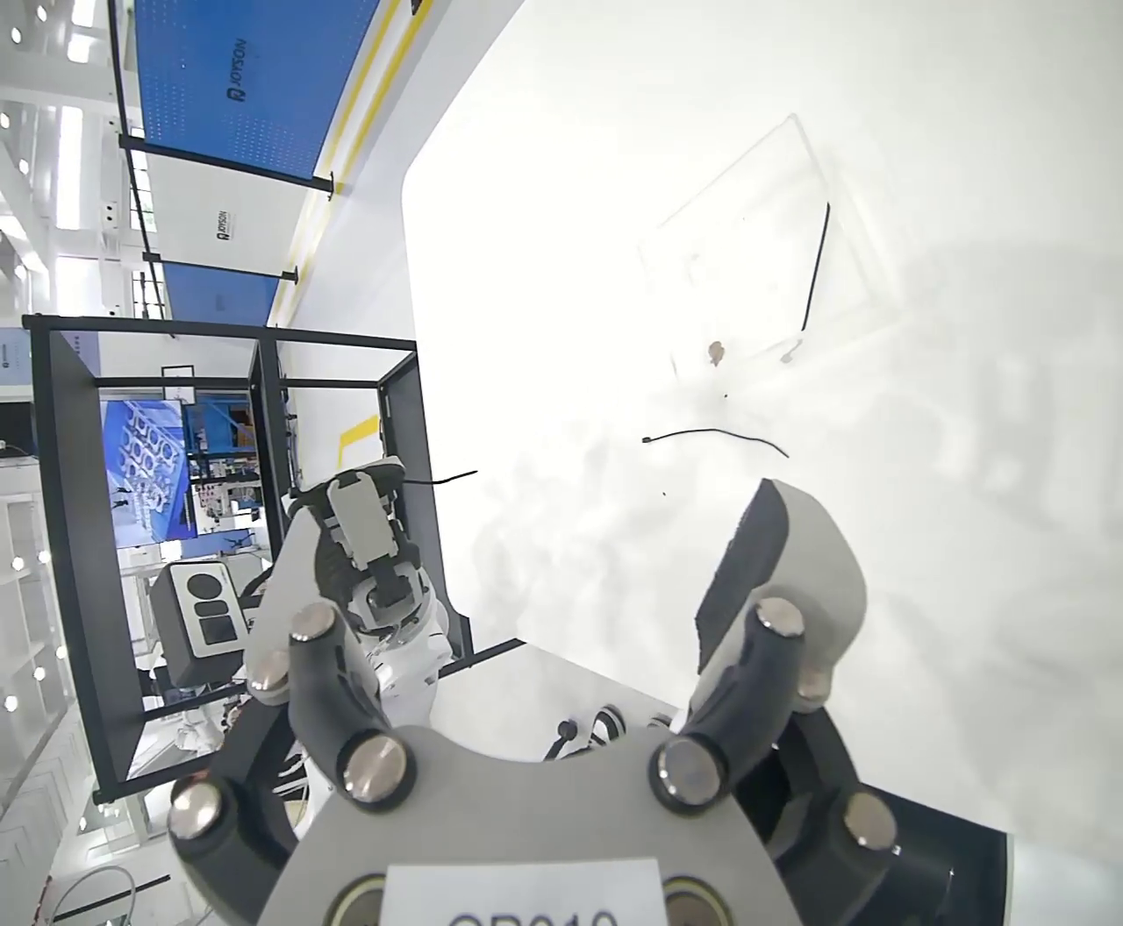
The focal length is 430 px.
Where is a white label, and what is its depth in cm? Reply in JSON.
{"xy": [579, 892], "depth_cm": 5.5}
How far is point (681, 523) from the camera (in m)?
0.289
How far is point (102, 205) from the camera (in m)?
3.206
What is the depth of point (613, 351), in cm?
32.1
